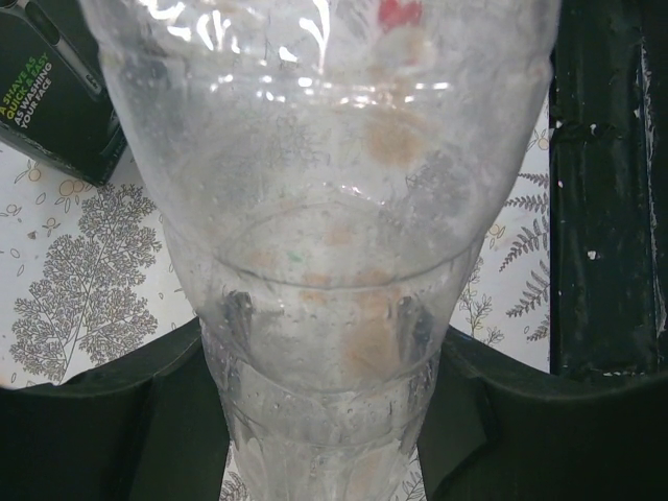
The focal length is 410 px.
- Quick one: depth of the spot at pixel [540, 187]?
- Somewhere near 27.8 cm.
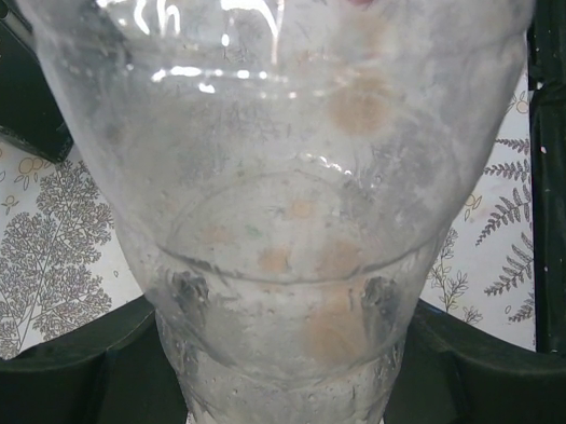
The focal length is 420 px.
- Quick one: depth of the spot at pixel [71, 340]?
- Somewhere near 8.1 cm.
